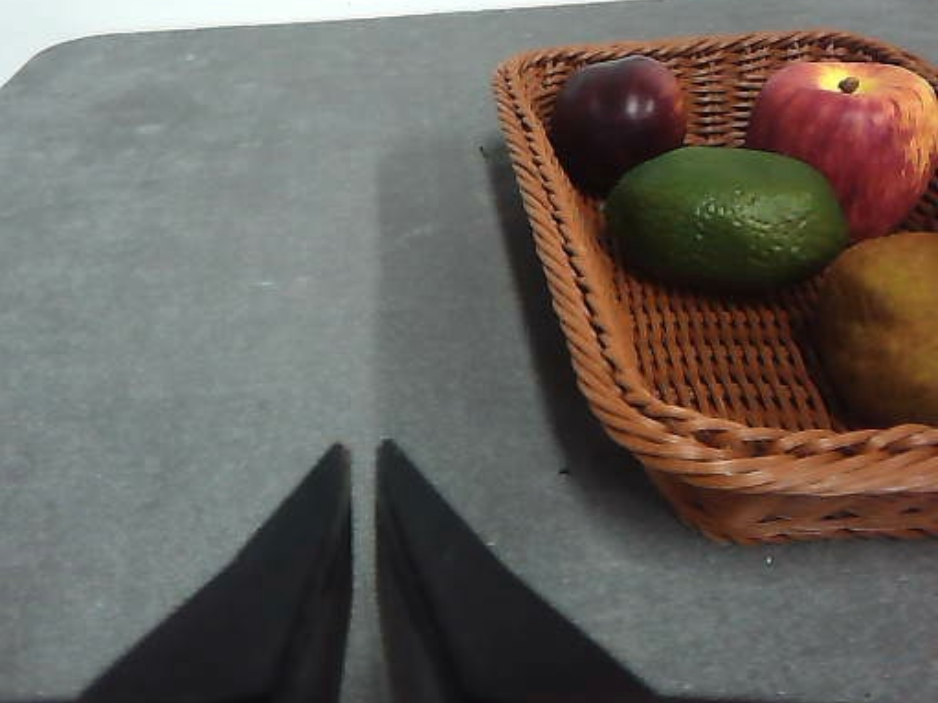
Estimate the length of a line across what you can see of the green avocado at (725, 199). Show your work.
Actual size ≈ 5.4 cm
Edges: (725, 147), (725, 289)
Size in the image = 289 − 147 = 142 px
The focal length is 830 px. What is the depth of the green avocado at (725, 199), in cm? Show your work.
Distance from the camera = focal length × actual size / size in the image = 830 × 5.4 / 142 = 31.6 cm
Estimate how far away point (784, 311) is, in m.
0.31
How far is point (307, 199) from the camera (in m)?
0.44
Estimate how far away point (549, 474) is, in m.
0.27
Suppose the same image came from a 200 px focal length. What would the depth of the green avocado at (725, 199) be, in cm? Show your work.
Distance from the camera = focal length × actual size / size in the image = 200 × 5.4 / 142 = 7.6 cm
